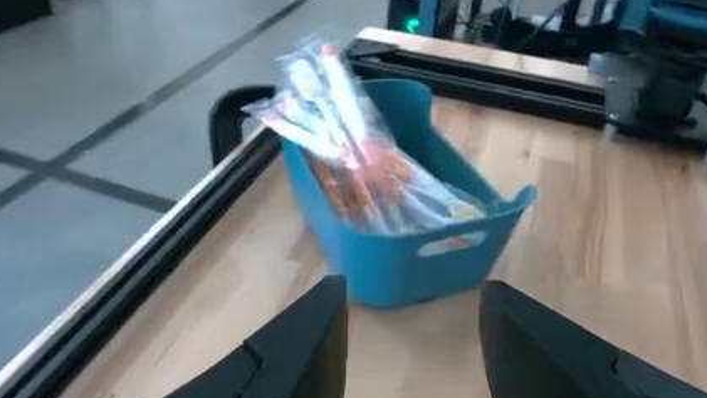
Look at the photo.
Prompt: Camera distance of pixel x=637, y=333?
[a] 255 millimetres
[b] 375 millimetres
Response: b

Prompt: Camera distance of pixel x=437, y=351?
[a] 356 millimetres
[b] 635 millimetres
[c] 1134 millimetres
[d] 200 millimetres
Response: a

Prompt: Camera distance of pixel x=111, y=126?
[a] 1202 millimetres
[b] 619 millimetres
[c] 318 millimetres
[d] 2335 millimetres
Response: d

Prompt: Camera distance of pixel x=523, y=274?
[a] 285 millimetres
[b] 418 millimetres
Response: b

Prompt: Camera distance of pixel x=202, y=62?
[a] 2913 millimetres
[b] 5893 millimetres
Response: a

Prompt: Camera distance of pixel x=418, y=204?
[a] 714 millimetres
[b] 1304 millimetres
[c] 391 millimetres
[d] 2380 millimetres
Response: c

